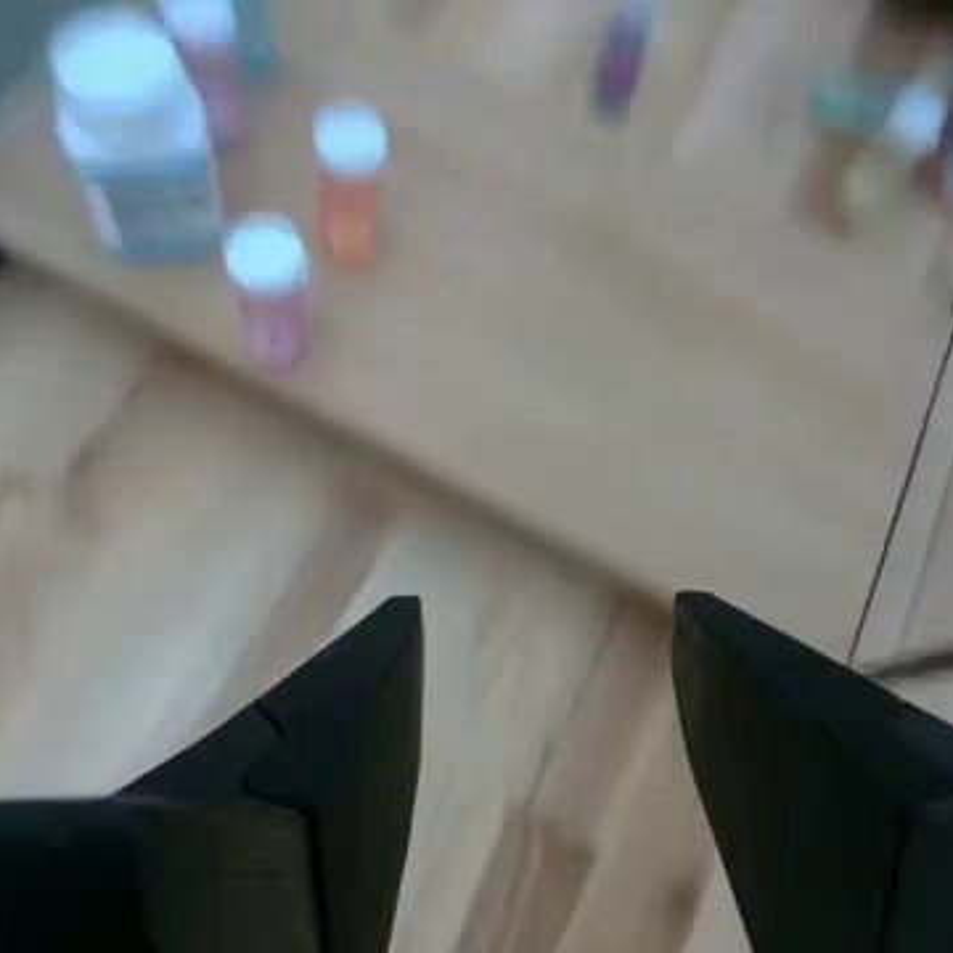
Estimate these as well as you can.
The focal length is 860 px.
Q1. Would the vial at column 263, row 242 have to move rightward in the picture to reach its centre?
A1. Yes.

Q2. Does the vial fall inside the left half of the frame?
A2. Yes.

